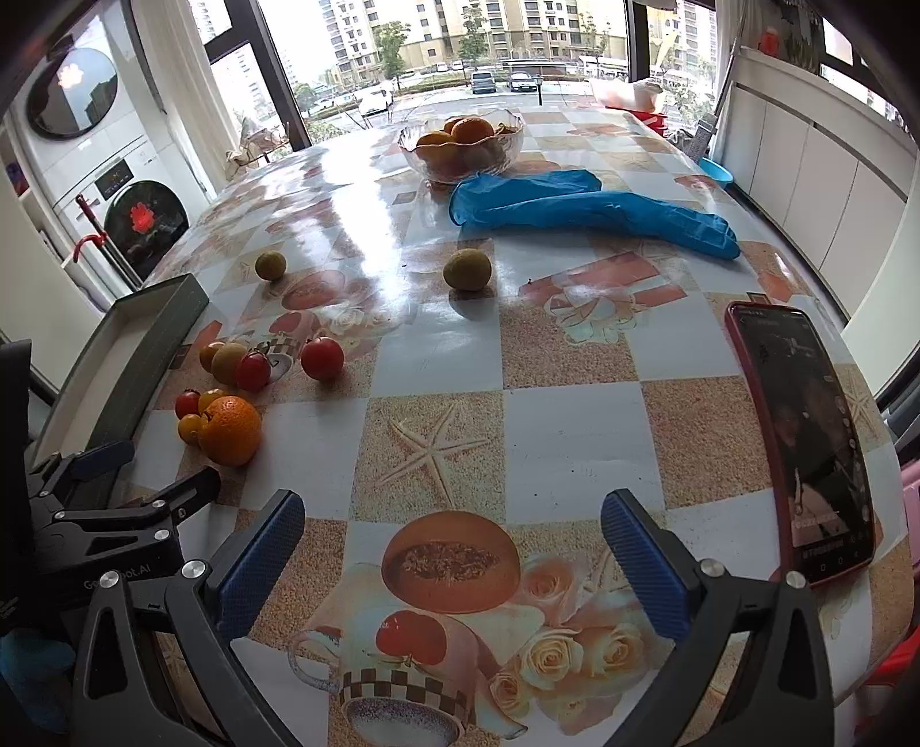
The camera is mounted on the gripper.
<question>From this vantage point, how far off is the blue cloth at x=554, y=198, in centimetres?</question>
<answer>Along the camera's viewing axis, the blue cloth at x=554, y=198 is 20.9 cm out.</answer>
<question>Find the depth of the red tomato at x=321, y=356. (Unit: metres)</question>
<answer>The estimated depth of the red tomato at x=321, y=356 from the camera is 0.171 m.</answer>
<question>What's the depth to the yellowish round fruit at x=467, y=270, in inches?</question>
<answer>The estimated depth of the yellowish round fruit at x=467, y=270 from the camera is 7.3 in.</answer>
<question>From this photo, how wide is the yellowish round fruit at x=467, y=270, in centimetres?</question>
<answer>Side to side, the width of the yellowish round fruit at x=467, y=270 is about 2.6 cm.</answer>
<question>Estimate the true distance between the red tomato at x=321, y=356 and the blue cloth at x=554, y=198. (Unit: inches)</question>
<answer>A string stretched from the red tomato at x=321, y=356 to the blue cloth at x=554, y=198 would measure 7.2 in.</answer>
